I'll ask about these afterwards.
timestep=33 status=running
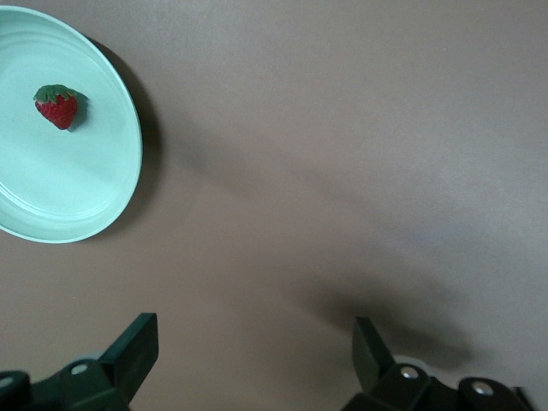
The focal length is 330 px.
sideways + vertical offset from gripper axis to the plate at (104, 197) 15.5 cm left and 6.0 cm up to line up with the plate at (104, 197).
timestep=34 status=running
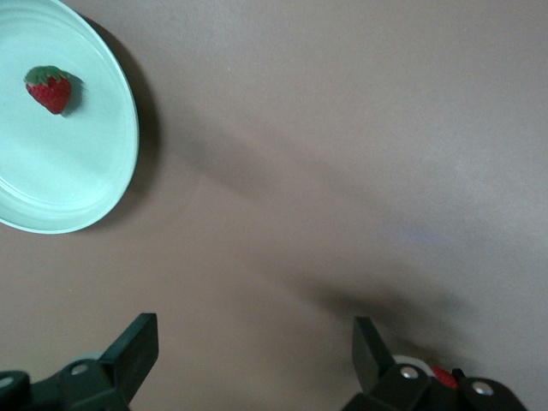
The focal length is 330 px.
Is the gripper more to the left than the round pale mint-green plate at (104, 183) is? no
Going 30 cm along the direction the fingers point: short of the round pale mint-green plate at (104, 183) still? no
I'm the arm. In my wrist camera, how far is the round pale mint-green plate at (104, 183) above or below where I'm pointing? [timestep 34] I'd say 7.3 cm up.
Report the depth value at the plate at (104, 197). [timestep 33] The camera is 31.5 cm from the plate at (104, 197).
